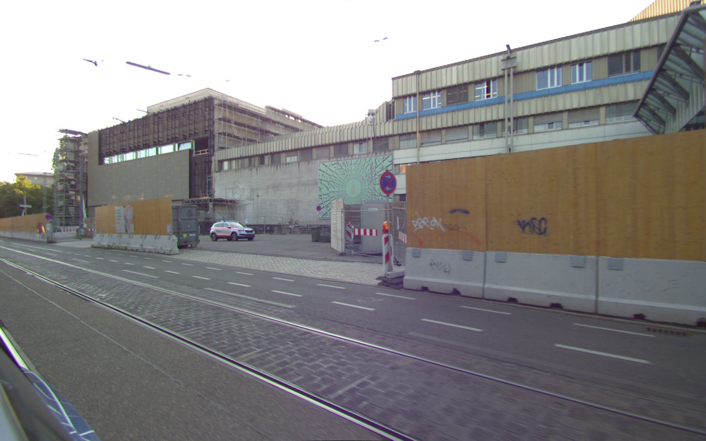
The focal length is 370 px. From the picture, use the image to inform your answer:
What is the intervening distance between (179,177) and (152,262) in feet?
144

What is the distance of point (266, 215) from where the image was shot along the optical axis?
46.7 metres

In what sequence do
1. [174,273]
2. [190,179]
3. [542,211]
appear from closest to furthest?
[542,211] → [174,273] → [190,179]

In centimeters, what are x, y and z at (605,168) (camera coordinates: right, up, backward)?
(454, 86, -646)

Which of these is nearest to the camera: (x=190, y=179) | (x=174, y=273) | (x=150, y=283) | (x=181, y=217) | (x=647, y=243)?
(x=647, y=243)

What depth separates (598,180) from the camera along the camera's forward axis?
651cm

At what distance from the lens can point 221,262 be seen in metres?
16.0

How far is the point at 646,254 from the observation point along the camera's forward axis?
614cm

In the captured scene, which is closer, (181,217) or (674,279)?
(674,279)

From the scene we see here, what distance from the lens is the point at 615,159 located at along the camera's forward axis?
6.36 meters

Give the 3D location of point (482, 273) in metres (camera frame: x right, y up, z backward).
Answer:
(2.89, -1.13, -7.86)

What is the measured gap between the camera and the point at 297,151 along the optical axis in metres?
44.4

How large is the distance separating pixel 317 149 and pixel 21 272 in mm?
32795

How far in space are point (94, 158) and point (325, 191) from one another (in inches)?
2155

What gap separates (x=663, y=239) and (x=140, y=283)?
11465 mm

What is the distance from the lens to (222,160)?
51.1 metres

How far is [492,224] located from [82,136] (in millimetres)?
86049

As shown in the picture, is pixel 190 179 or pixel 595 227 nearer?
pixel 595 227

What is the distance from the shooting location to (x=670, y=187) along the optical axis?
589 centimetres

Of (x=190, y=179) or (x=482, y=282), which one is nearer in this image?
(x=482, y=282)

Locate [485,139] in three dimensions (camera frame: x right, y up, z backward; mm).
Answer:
(12350, 6947, -32894)

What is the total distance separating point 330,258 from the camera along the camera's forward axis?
628 inches

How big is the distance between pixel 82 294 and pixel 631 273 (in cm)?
1111
